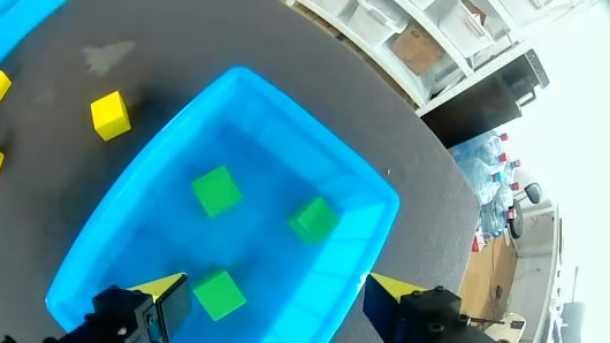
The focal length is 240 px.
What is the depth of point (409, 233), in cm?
26.5
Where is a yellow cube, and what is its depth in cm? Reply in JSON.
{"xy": [111, 120], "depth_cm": 16.2}
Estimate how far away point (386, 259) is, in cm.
24.9
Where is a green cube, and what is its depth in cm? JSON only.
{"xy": [218, 193], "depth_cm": 17.3}
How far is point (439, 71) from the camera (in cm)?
123.8
